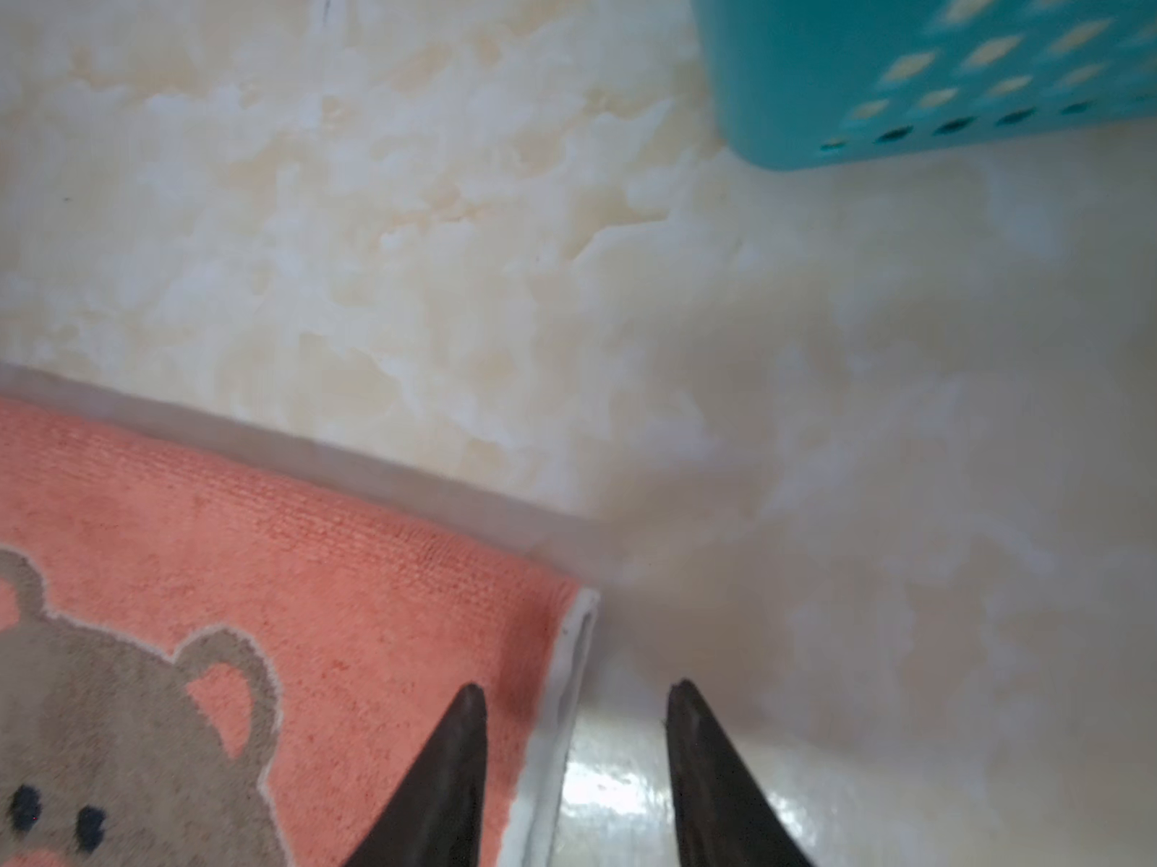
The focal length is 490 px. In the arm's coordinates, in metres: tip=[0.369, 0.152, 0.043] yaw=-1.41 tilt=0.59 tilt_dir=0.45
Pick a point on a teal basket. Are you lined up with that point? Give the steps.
Teal basket: at (935, 113)
Spot straight below the gripper: (578, 682)
Offset right in the image ≈ 0.071 m
Offset up in the image ≈ 0.104 m
Image right, in the arm's axes = (cos(yaw), sin(yaw)) = (cos(-1.41), sin(-1.41)) = (0.160, -0.987)
Image up, in the arm's axes = (-sin(yaw), cos(yaw)) = (0.987, 0.160)
Move = offset right · image right + offset up · image up = 0.071 · (0.160, -0.987) + 0.104 · (0.987, 0.160) = (0.114, -0.053) m
Target = tip + move = (0.369, 0.152) + (0.114, -0.053) = (0.483, 0.099) m
Distance to move = √(0.114² + (-0.053)²) = 0.126 m
Lined up (within 0.02 m)? 0.126 ≥ 0.02, so no
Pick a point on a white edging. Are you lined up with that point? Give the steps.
White edging: at (562, 676)
Spot straight below the gripper: (578, 682)
Offset right in the image ≈ -0.003 m
Offset up in the image ≈ 0.001 m
Image right, in the arm's axes = (cos(yaw), sin(yaw)) = (cos(-1.41), sin(-1.41)) = (0.160, -0.987)
Image up, in the arm's axes = (-sin(yaw), cos(yaw)) = (0.987, 0.160)
Move = offset right · image right + offset up · image up = -0.003 · (0.160, -0.987) + 0.001 · (0.987, 0.160) = (0.001, 0.003) m
Target = tip + move = (0.369, 0.152) + (0.001, 0.003) = (0.370, 0.155) m
Distance to move = √(0.001² + 0.003²) = 0.003 m
Lined up (within 0.02 m)? 0.003 < 0.02, so yes
